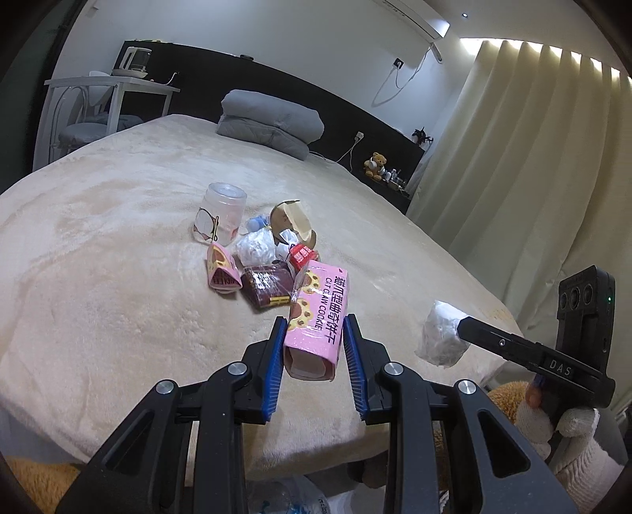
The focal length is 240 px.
After spinning the image half a turn, is the small pink carton at x=221, y=267 on the right-hand side?
yes

To blur out the part of the small pink carton at x=221, y=267 for privacy, which half of the image should I blur, right or left?
left

If you faced the camera, which of your ears, left or right, would be farther from the tissue bag at x=442, y=336?
right

If you cut the photo in half but wanted to keep the part of the tissue bag at x=442, y=336, which half would you keep, right or left?
right

